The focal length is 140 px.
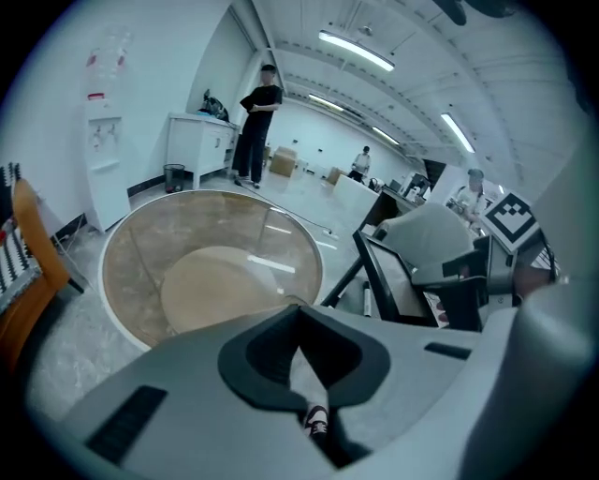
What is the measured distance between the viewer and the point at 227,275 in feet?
1.788

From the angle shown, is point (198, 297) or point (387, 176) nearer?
point (198, 297)

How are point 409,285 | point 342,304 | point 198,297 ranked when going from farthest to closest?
point 198,297 > point 342,304 > point 409,285

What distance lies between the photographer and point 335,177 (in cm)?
543.4

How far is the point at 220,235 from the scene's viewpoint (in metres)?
0.613

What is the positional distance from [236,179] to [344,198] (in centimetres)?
232.9

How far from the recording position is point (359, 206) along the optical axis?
273.2 centimetres

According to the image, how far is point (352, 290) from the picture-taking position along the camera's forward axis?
1.275ft

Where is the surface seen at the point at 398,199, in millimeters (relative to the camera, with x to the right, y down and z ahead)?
(1087, -420, 1339)

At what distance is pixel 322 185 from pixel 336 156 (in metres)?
2.112

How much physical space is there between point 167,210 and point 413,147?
707.0 centimetres

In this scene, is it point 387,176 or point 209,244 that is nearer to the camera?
point 209,244

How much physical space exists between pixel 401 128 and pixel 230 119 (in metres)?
5.385

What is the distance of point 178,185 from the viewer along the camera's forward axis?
4.042 feet

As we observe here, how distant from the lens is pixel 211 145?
1349mm

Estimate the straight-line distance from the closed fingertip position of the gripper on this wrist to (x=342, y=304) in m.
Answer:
0.276

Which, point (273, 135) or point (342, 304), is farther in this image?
point (273, 135)

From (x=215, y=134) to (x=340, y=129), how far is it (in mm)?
5333

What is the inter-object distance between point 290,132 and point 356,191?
4200 millimetres

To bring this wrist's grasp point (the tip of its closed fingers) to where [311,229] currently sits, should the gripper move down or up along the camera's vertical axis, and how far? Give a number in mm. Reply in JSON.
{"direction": "up", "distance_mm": 150}

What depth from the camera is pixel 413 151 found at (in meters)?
4.329

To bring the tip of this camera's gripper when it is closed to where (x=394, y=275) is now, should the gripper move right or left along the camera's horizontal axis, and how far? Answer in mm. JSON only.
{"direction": "right", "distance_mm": 127}

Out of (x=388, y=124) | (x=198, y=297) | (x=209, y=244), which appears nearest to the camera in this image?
(x=198, y=297)

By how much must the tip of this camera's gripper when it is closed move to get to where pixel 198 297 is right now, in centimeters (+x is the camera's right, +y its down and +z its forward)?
(-36.4, 16.1, 31.6)

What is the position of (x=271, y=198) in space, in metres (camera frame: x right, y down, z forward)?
(-0.377, -0.559, 1.954)

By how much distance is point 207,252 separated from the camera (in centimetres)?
58.6

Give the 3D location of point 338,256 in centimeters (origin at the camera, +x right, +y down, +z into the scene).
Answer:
(38.7, 18.2, 134.8)
